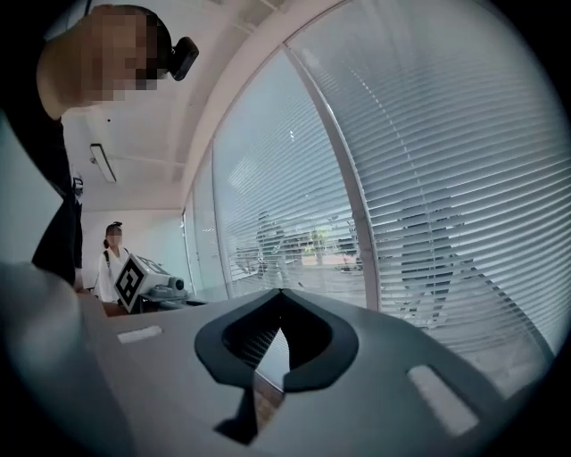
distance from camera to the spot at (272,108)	56 centimetres
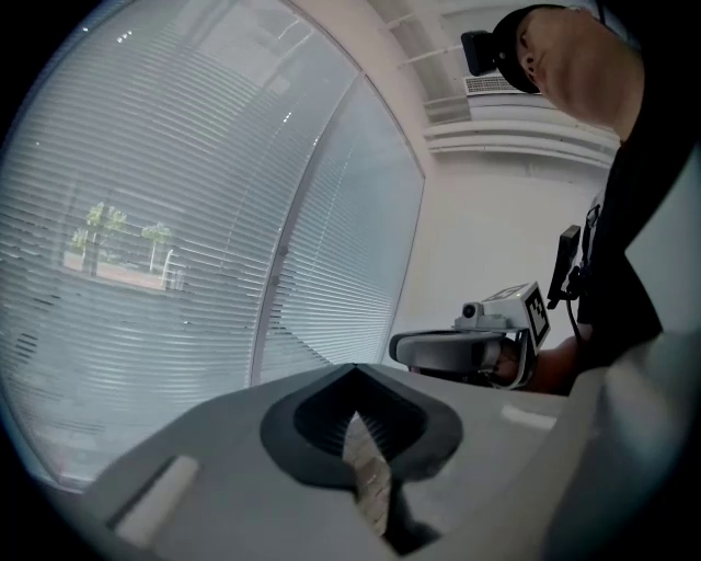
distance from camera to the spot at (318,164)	58 centimetres
